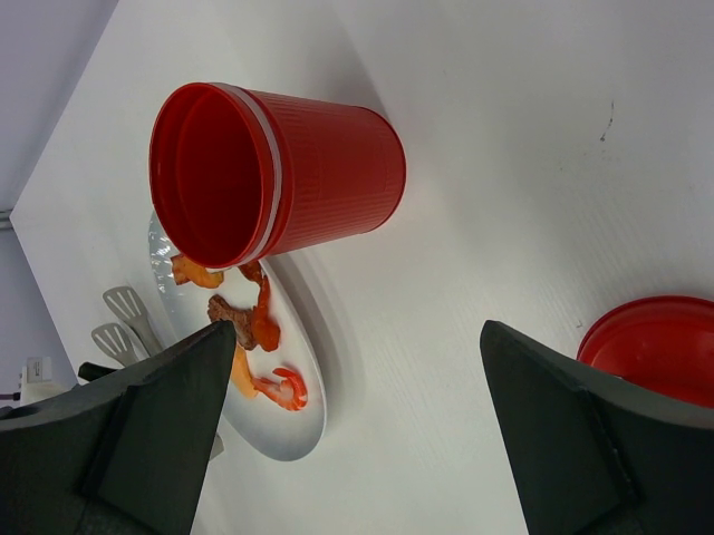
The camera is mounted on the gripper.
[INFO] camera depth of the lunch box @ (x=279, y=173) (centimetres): 22.8
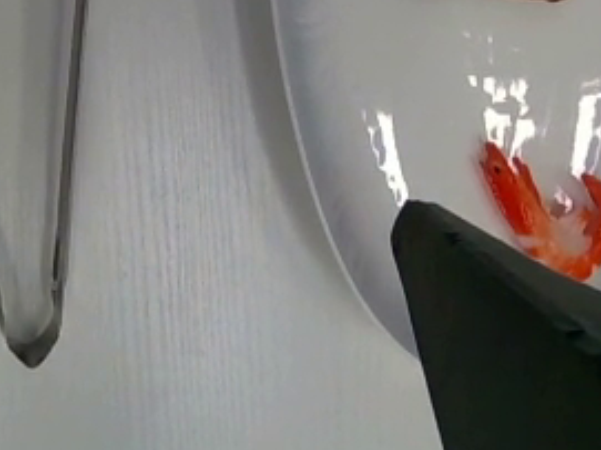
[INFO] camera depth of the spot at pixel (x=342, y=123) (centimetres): 35.5
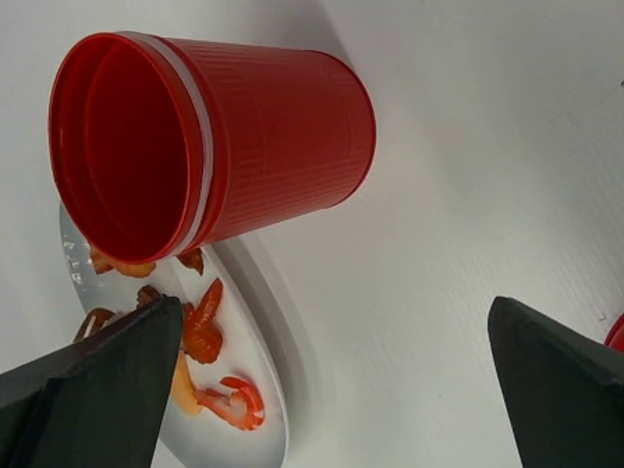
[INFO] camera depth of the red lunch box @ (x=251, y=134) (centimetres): 24.4
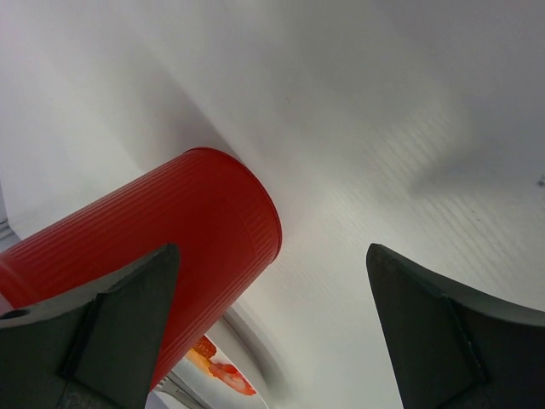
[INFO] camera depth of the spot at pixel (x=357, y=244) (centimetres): 19.5
